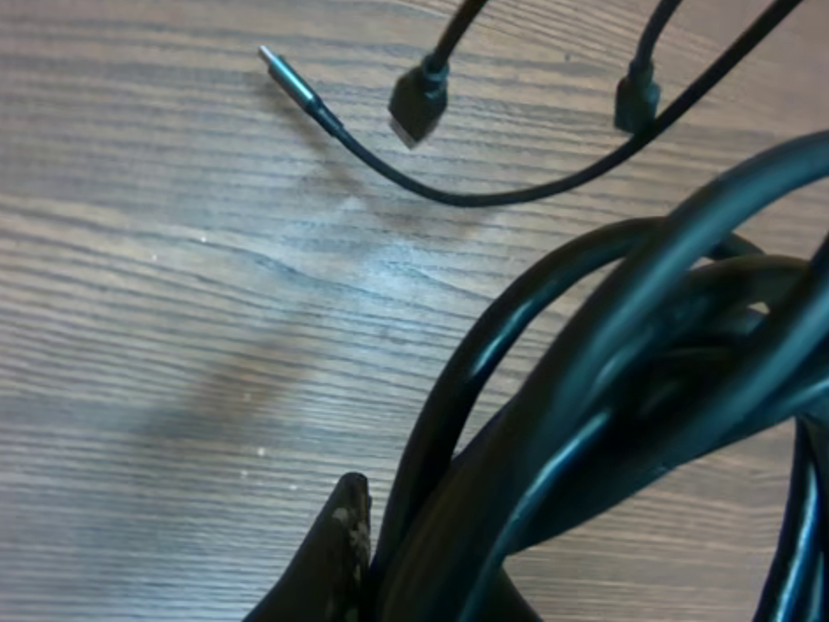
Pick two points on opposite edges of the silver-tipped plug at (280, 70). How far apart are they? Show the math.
Actual size ~ 3.3 cm
Endpoints: (260, 49), (314, 107)
Size in the image = sqrt((314 - 260)**2 + (107 - 49)**2) = 79 px
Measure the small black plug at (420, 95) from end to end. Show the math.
Actual size ~ 3.6 cm
Endpoints: (400, 137), (435, 67)
Size in the image = sqrt((435 - 400)**2 + (137 - 67)**2) = 78 px
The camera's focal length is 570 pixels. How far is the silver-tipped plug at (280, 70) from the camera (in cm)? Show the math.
Depth = focal length * actual size / size in the image = 570 * 3.3 / 79 = 23.8 cm
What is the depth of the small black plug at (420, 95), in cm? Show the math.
Depth = focal length * actual size / size in the image = 570 * 3.6 / 78 = 26.3 cm
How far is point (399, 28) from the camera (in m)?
0.26
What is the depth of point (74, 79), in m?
0.22
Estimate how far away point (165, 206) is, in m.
0.22
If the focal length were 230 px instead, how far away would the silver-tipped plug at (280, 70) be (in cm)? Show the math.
Depth = focal length * actual size / size in the image = 230 * 3.3 / 79 = 9.6 cm
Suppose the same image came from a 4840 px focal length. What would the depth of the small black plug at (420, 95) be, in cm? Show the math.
Depth = focal length * actual size / size in the image = 4840 * 3.6 / 78 = 223.4 cm
